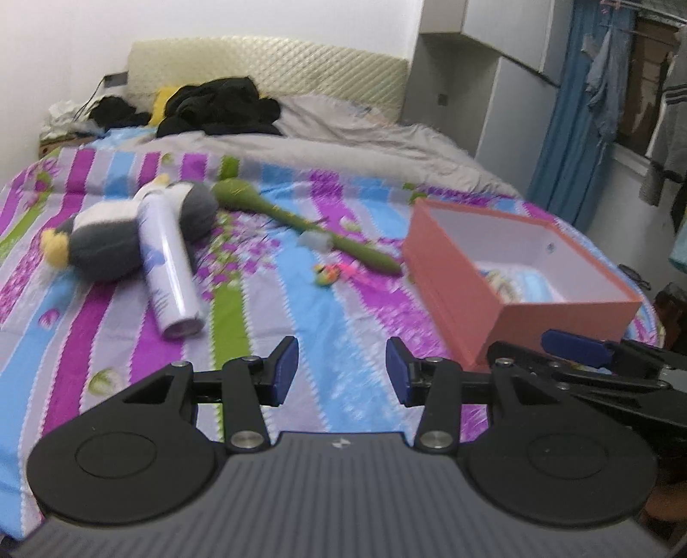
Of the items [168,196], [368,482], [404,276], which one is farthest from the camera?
[404,276]

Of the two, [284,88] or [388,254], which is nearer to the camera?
[388,254]

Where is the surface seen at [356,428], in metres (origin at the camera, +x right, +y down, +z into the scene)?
(0.014, 0.156, 0.288)

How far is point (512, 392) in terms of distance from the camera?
7.3cm

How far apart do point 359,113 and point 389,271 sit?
99.1 cm

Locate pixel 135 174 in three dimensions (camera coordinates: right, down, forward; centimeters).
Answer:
(-49.9, -22.9, 63.4)

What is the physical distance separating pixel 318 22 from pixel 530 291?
2062 mm

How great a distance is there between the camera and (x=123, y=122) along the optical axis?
133.1cm

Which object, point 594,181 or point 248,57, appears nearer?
point 248,57

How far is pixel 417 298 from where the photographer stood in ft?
1.627

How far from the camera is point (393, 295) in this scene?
0.504 m

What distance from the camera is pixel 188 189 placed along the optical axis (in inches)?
19.04

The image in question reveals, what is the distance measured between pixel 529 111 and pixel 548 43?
23.71 inches

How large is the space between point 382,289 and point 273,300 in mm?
177

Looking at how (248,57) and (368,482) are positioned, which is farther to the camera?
(248,57)

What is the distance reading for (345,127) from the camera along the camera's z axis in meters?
1.135

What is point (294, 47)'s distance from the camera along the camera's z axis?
1647 millimetres

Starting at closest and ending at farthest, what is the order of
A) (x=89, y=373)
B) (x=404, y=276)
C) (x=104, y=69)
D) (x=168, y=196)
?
(x=89, y=373)
(x=168, y=196)
(x=404, y=276)
(x=104, y=69)

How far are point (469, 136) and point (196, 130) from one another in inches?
72.06

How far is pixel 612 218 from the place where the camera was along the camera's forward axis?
174.4cm

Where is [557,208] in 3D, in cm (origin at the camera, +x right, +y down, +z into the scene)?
(169.1, -48.2, 207.2)

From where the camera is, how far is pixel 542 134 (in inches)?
80.06

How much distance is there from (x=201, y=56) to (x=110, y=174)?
4.619 ft
